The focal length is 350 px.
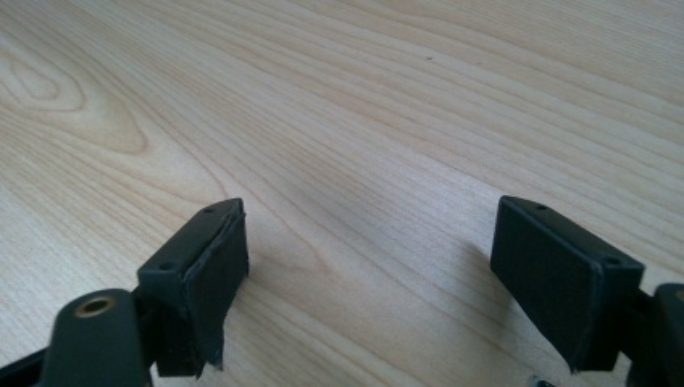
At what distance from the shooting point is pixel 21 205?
117 mm

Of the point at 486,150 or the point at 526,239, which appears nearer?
the point at 526,239

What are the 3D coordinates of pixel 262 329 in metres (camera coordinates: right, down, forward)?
(-0.022, 0.038, 0.098)

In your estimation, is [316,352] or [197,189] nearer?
[316,352]

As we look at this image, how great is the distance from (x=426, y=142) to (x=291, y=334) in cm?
8.0

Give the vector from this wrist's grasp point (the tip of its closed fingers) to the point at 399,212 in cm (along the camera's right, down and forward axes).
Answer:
(1.0, 0.0, 0.3)

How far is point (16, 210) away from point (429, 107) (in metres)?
0.149

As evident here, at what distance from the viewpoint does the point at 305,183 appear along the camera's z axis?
12.1 centimetres

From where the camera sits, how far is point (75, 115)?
5.37 inches

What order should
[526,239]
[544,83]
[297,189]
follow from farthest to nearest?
[544,83], [297,189], [526,239]

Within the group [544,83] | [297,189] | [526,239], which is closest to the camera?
[526,239]

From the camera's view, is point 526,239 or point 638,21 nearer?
point 526,239

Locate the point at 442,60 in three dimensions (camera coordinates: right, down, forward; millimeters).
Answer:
(44, -57, 150)

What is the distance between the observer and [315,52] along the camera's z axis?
0.503 ft

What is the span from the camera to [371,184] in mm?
120

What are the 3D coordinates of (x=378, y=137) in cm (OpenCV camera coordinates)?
(1.4, -2.0, 13.0)

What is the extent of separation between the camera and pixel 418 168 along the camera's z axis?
123mm

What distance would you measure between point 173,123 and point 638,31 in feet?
0.680

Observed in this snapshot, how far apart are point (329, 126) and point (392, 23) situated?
0.068 metres

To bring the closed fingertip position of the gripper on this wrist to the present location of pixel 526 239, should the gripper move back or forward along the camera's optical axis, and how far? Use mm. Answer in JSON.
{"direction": "back", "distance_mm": 36}

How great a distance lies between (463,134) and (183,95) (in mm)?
111

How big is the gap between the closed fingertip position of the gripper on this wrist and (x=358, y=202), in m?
0.006

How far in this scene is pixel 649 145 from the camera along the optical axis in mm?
128

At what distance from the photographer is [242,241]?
3.36 inches

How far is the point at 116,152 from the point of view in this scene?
12.7 centimetres

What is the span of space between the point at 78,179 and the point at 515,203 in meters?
0.139

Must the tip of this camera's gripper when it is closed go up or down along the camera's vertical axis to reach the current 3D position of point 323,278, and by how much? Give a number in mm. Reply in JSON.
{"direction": "down", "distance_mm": 19}
